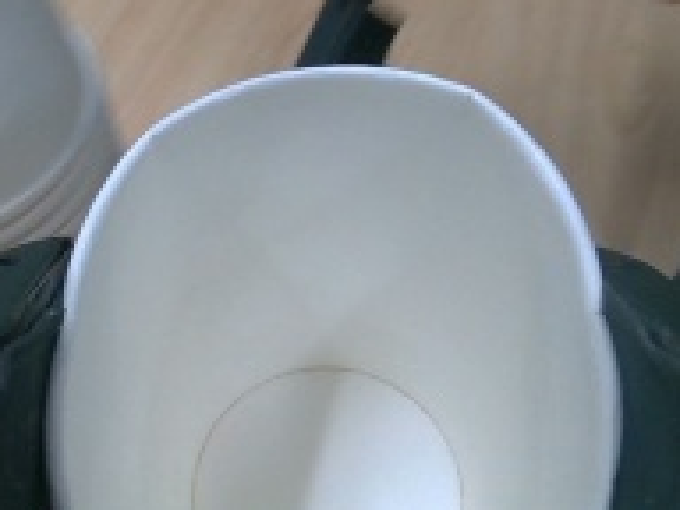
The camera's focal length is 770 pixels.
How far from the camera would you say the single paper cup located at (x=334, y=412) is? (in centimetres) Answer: Around 14 centimetres
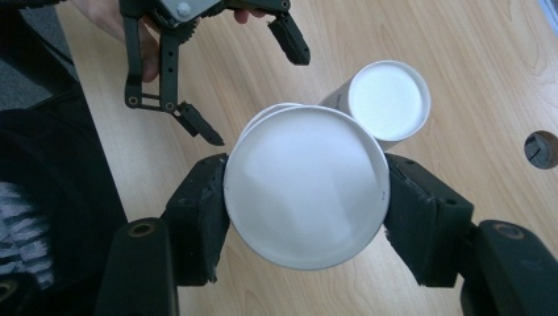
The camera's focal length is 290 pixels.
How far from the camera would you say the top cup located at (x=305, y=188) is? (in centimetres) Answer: Around 9 centimetres
